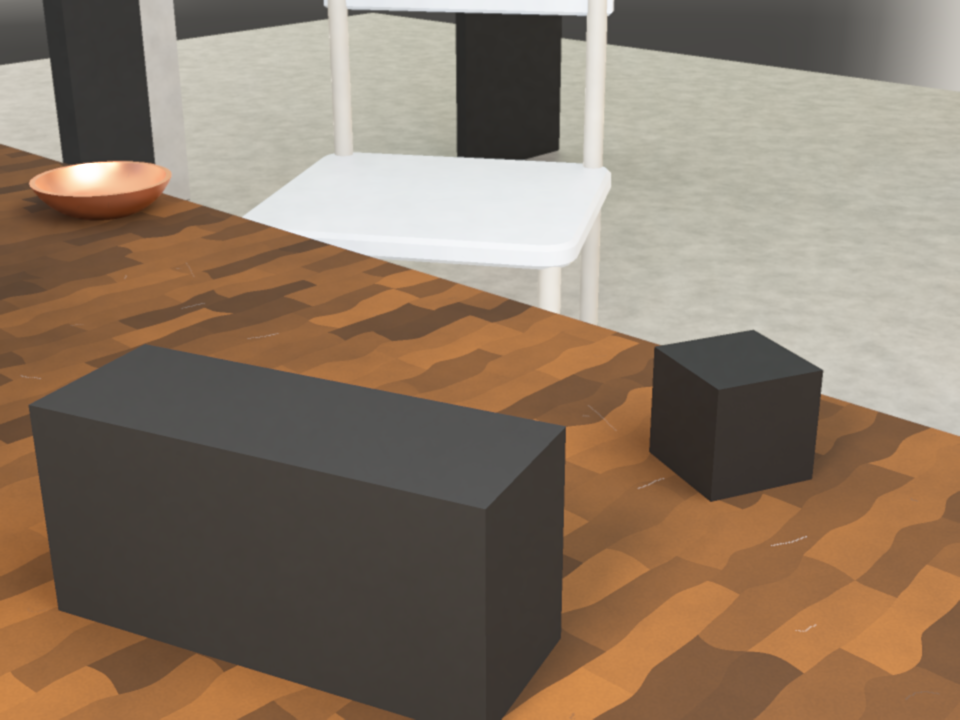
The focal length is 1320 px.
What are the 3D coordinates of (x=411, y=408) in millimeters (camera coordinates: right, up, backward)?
(-18, -13, -346)

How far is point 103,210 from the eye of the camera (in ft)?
2.355

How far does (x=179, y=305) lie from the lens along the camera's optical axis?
606 millimetres

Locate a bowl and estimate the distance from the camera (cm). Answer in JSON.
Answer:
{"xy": [101, 183], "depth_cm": 77.2}

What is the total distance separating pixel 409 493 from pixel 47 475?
0.113 metres

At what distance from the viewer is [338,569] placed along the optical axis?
1.054ft

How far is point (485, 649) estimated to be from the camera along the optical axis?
0.310 meters

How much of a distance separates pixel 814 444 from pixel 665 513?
5.8 centimetres

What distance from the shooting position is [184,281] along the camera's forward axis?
2.091 feet

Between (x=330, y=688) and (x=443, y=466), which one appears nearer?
(x=443, y=466)

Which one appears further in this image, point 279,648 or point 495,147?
point 495,147

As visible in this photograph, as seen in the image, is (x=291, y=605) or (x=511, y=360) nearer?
(x=291, y=605)

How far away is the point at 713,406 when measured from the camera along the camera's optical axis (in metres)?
0.420

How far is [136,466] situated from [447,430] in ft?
0.265

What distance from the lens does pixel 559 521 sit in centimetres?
34.3

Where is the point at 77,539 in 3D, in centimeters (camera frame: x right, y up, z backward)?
(-10.9, -4.9, -35.9)

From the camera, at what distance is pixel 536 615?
13.33 inches

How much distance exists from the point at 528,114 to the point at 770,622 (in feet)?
11.653
